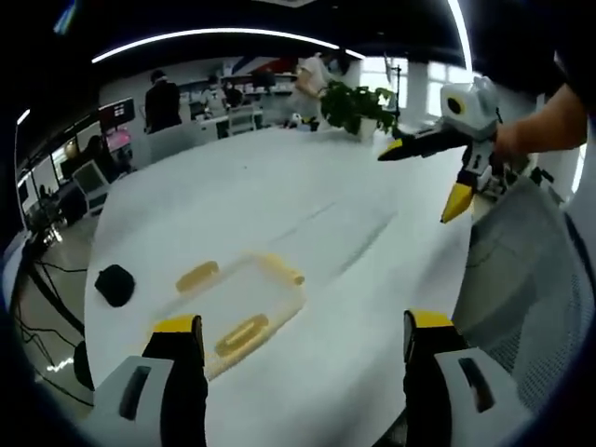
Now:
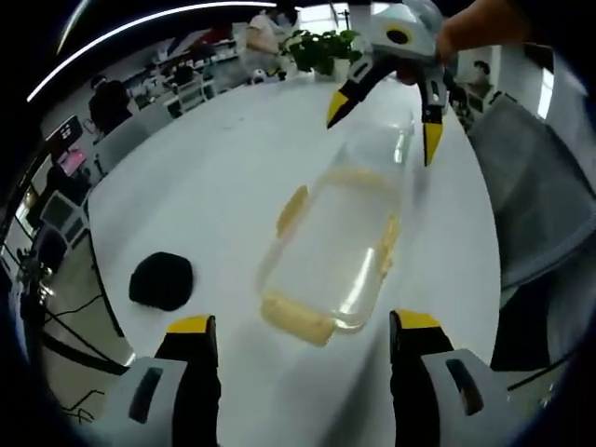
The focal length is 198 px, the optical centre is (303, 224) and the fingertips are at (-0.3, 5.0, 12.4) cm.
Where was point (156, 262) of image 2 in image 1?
[113, 271]
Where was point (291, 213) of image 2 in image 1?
[194, 280]
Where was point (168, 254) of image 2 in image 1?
[120, 268]
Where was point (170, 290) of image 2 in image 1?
[115, 294]
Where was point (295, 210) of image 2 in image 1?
[200, 279]
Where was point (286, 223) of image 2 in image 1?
[187, 286]
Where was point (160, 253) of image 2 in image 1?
[116, 266]
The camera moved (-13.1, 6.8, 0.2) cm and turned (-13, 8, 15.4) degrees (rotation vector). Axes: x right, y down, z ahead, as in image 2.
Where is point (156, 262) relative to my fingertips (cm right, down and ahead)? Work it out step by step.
Match in image 1: (113, 271)
Lens distortion: too large to triangulate
Estimated depth ≈ 17.4 cm
Right of the camera ≈ -16.4 cm
Down from the camera ≈ 4.3 cm
Offset = (right, down, depth) - fingertips = (-16.4, 4.3, 17.4) - (-0.3, 5.0, 12.4) = (-16.1, -0.7, 5.0) cm
Is that point where the fingertips would close? no
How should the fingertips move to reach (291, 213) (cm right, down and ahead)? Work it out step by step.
Match in image 1: (194, 280)
Lens distortion: too large to triangulate
Estimated depth ≈ 19.9 cm
Right of the camera = (x - centre x) · depth / focal length = (291 - 303) · 19.9 / 198 = -1.2 cm
Down from the camera = (y - centre y) · depth / focal length = (213 - 224) · 19.9 / 198 = -1.1 cm
Offset = (right, down, depth) - fingertips = (-1.2, -1.1, 19.9) - (-0.3, 5.0, 12.4) = (-0.9, -6.1, 7.5) cm
Is that point where the fingertips would close? no
